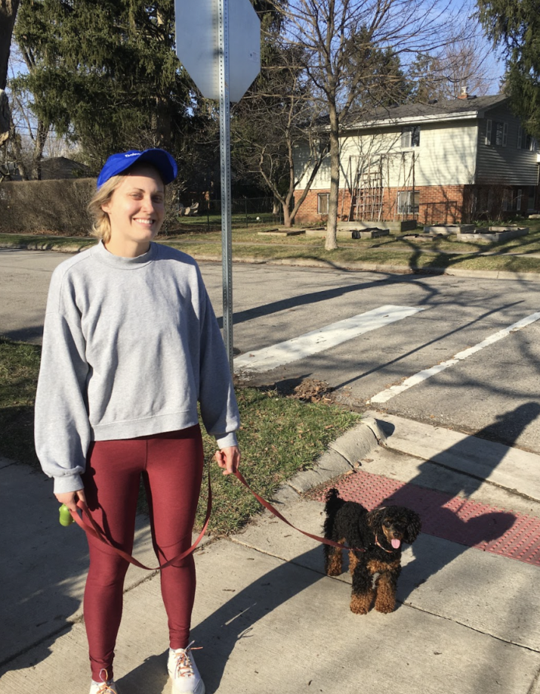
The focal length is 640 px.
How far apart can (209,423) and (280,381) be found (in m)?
3.98

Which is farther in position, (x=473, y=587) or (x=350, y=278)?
(x=350, y=278)

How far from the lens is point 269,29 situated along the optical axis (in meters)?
17.7

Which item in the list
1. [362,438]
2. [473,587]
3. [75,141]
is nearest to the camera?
[473,587]

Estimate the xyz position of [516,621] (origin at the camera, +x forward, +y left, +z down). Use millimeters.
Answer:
(2832, -1088, 1210)

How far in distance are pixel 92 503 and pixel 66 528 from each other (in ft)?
5.41

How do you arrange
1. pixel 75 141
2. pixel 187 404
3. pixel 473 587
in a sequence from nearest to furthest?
1. pixel 187 404
2. pixel 473 587
3. pixel 75 141

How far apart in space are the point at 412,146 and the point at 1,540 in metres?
28.1

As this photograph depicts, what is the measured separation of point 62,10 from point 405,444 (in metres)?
23.3

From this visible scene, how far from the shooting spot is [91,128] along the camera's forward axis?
2394 centimetres

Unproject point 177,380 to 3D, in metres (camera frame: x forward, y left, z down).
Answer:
(2.24, 0.33, 0.12)

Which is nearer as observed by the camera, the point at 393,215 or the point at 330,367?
the point at 330,367

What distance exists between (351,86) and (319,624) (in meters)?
16.1

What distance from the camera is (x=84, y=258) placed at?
215 centimetres

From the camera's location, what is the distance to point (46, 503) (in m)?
3.94

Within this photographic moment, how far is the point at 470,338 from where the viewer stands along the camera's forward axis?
314 inches

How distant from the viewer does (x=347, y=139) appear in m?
29.7

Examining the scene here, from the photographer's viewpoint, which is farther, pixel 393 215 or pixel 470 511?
pixel 393 215

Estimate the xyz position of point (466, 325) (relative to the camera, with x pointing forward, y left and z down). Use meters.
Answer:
(8.70, -2.66, -0.29)

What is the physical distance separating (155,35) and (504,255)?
1597 cm

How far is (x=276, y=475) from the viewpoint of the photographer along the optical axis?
417 cm

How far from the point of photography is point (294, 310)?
10.2 meters

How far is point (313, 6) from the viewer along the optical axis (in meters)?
15.5
